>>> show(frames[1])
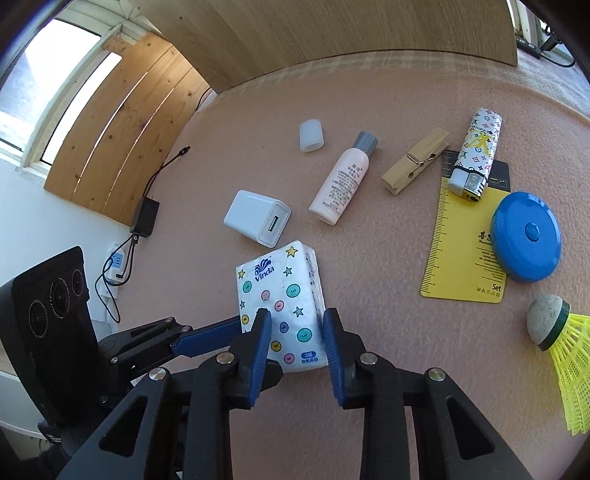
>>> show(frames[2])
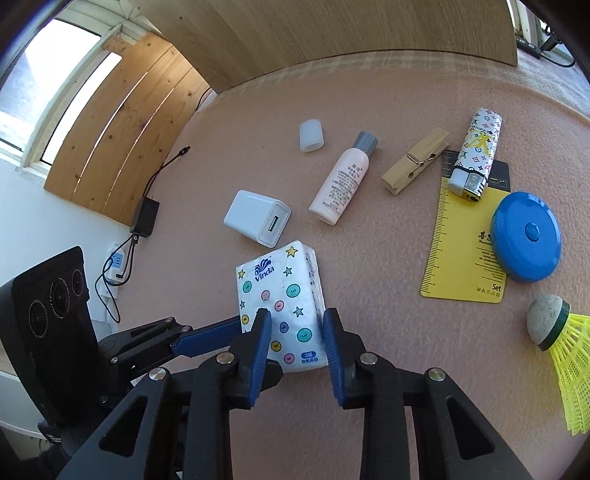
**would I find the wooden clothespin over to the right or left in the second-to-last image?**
Right.

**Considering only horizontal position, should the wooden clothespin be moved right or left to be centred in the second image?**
Left.

